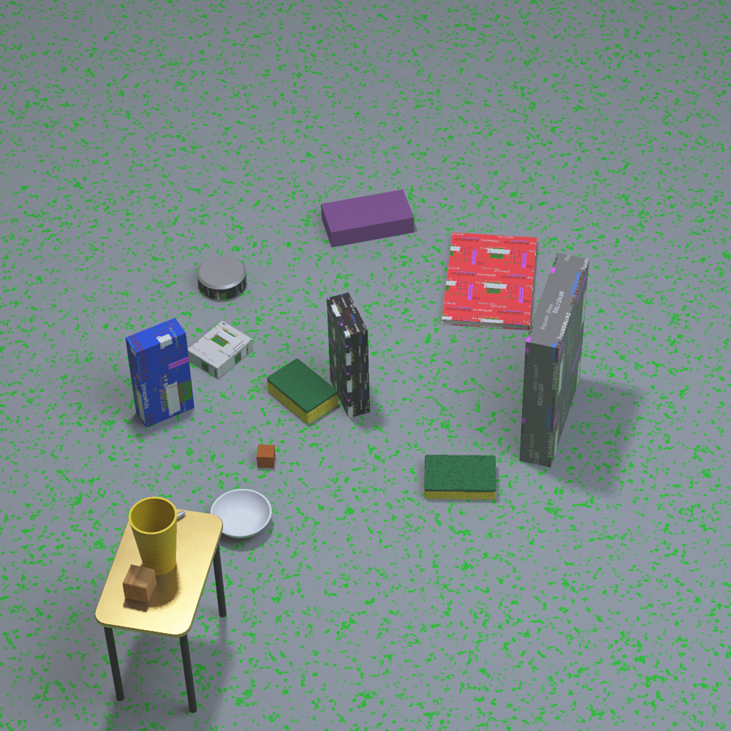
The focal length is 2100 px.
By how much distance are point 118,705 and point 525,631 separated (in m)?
0.612

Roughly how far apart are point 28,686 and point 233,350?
71.3cm

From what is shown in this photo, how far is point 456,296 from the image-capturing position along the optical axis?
11.862 feet

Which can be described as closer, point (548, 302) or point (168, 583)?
point (168, 583)

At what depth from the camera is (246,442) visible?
340.9cm

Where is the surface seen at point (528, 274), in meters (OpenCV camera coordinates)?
(0.282, -0.158, 3.650)

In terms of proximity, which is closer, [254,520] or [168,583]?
[168,583]

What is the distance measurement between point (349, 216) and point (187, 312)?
1.130 ft

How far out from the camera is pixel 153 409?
11.205 ft

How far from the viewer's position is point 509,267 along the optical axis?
3.663 m

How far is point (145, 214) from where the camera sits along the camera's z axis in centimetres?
379.5

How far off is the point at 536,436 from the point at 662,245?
57.3cm

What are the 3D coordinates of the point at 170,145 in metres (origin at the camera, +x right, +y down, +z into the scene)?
(-0.364, -0.410, 3.925)

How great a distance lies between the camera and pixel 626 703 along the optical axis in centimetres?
304.5

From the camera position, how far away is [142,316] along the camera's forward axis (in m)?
3.614

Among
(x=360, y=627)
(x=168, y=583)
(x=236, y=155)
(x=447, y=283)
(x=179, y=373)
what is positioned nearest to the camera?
(x=168, y=583)

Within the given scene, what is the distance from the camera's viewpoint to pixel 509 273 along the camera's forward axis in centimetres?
365.3
